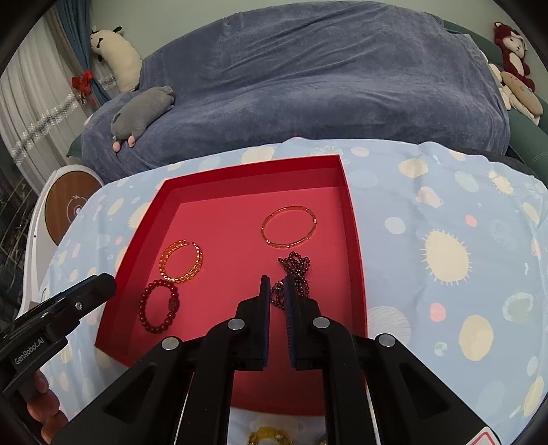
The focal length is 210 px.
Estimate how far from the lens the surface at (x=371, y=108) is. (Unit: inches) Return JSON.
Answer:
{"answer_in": 23.6}
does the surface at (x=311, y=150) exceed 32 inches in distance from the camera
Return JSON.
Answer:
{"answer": false}
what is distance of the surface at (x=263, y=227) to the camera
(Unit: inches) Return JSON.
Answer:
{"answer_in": 9.5}
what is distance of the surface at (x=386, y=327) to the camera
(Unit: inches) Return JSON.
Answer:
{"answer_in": 5.8}
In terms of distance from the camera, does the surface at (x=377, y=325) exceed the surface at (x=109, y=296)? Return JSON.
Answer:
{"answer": true}
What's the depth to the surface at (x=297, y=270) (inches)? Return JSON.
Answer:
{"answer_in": 7.6}
